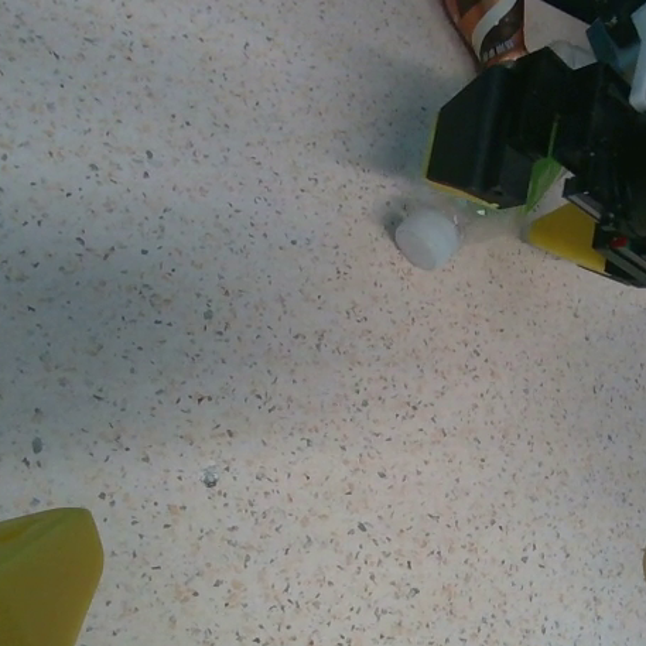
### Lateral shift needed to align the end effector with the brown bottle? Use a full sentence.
With respect to the gripper tips, the lateral displacement of the brown bottle is 8.3 cm to the right.

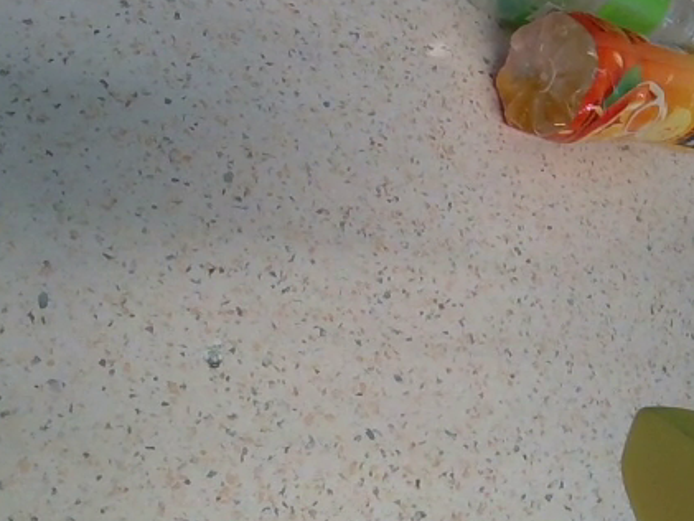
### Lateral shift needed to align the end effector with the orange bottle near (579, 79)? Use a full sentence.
With respect to the gripper tips, the lateral displacement of the orange bottle near (579, 79) is 12.5 cm to the right.

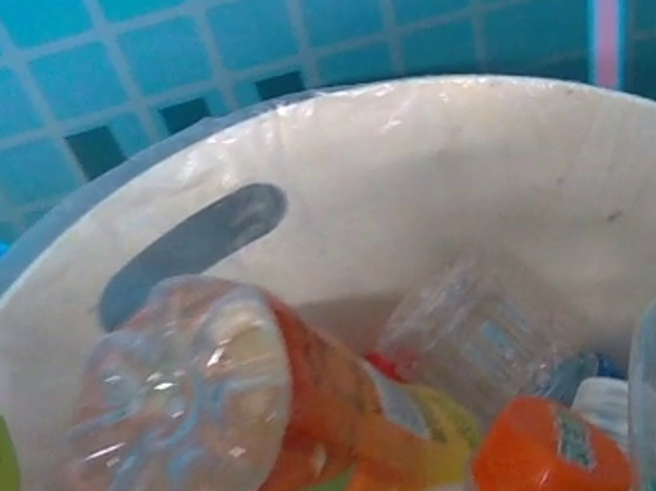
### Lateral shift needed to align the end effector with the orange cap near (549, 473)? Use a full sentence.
With respect to the gripper tips, the lateral displacement of the orange cap near (549, 473) is 3.9 cm to the right.

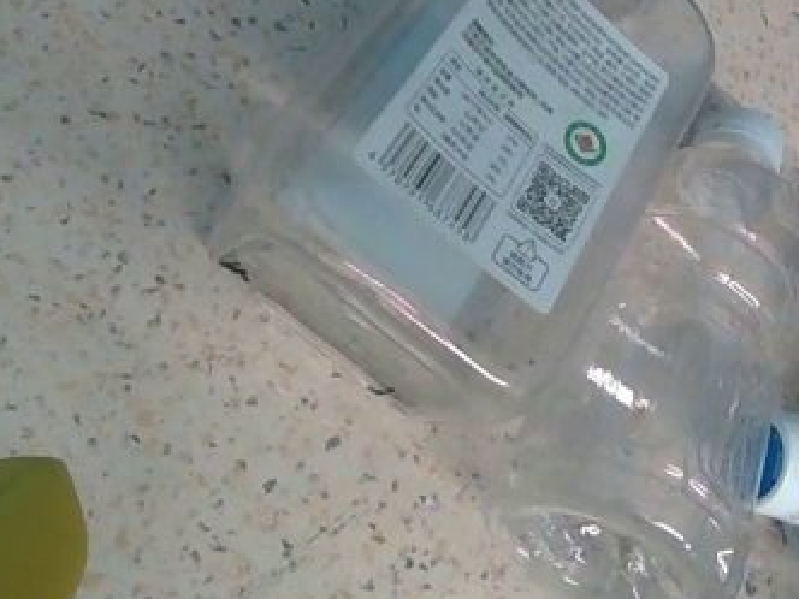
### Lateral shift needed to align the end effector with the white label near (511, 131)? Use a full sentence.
With respect to the gripper tips, the lateral displacement of the white label near (511, 131) is 0.8 cm to the left.

